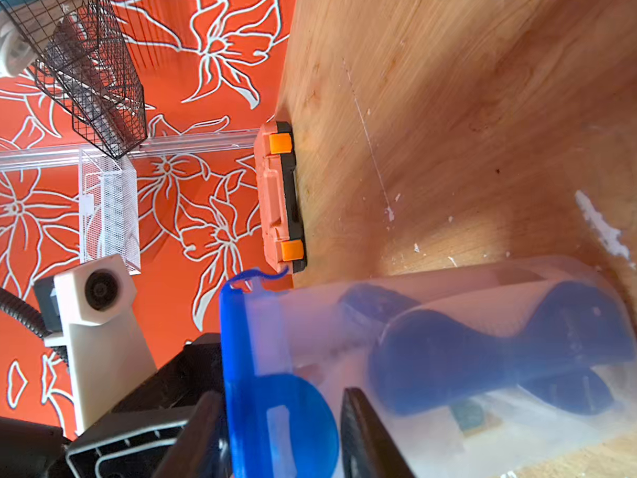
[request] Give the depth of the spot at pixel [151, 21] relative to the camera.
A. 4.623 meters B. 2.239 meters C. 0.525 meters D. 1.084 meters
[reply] C
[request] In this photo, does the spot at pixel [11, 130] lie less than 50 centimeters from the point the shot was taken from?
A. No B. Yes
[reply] A
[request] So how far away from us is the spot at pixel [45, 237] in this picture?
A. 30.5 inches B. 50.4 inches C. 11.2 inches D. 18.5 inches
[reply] A
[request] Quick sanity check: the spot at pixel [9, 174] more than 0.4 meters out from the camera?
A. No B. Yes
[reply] B
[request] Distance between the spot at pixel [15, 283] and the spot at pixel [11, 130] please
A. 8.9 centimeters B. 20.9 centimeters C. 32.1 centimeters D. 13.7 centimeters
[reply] C
